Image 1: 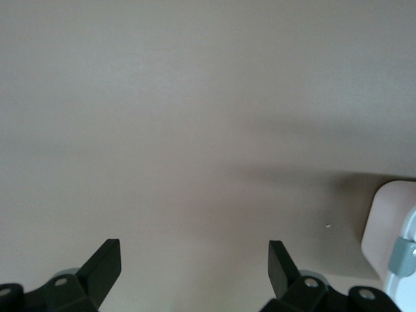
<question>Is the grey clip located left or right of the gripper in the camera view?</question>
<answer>right</answer>
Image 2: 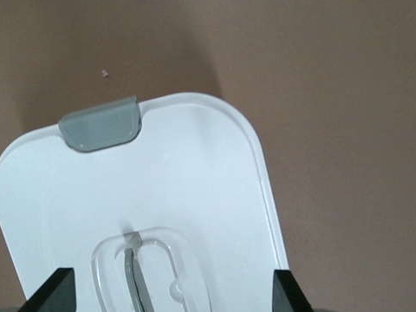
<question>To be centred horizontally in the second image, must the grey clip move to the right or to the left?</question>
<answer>right</answer>
